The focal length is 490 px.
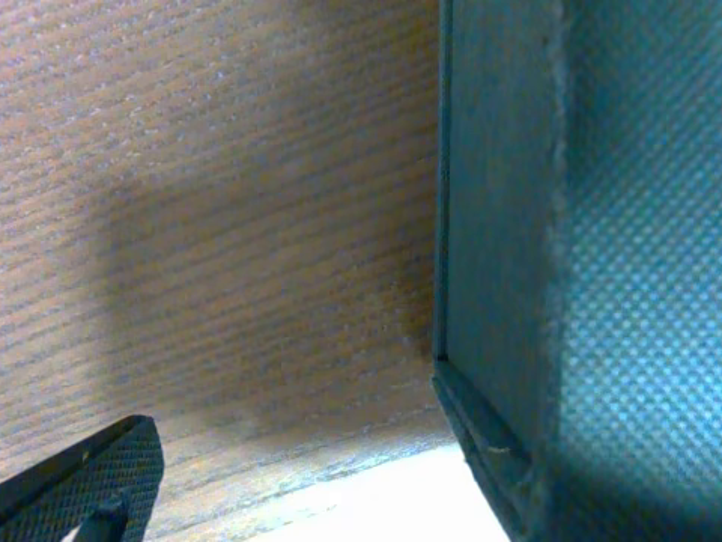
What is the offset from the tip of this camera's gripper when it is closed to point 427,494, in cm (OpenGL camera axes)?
(1.4, -2.2, -2.5)

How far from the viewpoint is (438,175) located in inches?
4.58

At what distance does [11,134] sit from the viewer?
12.0 centimetres

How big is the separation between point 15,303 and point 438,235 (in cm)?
10.4

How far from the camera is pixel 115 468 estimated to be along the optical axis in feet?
0.274

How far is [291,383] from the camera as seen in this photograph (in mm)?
120

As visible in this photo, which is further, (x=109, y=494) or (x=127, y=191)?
(x=127, y=191)

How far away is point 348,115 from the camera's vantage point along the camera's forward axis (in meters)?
0.119

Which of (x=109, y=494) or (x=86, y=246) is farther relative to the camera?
(x=86, y=246)

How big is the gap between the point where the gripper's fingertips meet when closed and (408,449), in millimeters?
28

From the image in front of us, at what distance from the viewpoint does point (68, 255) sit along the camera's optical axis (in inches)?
4.75

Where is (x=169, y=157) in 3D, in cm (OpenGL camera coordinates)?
(-4.6, 2.7, -12.0)

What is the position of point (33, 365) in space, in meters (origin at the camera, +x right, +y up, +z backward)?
(-0.080, -0.023, -0.121)

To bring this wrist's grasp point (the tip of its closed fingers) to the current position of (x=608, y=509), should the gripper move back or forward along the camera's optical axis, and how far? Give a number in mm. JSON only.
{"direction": "back", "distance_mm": 47}

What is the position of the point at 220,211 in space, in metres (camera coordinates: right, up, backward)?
(-0.034, 0.014, -0.120)

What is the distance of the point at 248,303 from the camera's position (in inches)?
4.73

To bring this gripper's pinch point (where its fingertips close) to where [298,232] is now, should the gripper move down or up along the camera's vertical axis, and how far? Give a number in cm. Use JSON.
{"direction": "up", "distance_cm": 4.3}

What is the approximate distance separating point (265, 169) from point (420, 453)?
79 millimetres

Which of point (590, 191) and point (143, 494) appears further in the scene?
point (143, 494)

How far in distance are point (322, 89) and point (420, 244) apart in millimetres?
44

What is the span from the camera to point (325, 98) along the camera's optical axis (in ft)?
0.390

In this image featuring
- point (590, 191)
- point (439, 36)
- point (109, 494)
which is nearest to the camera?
point (590, 191)

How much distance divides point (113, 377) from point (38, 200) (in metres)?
0.046

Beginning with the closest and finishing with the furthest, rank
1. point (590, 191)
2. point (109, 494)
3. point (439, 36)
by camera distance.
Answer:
point (590, 191)
point (109, 494)
point (439, 36)

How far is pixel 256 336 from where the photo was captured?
0.120 m

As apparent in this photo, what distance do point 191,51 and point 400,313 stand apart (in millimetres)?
81

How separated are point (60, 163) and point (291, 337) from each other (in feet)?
0.229
